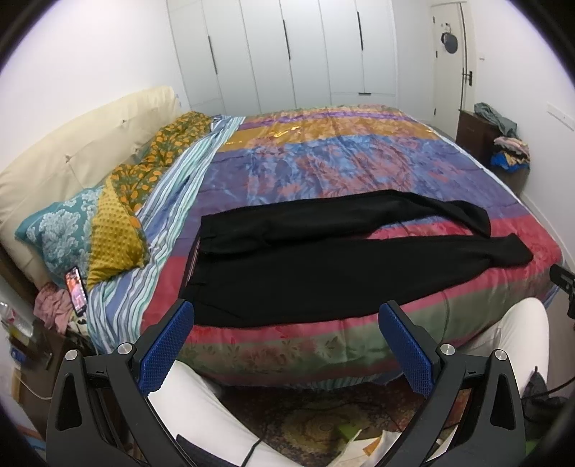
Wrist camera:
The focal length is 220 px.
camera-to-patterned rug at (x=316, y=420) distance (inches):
22.5
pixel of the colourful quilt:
(x=341, y=161)
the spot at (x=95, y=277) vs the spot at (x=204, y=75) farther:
spot at (x=204, y=75)
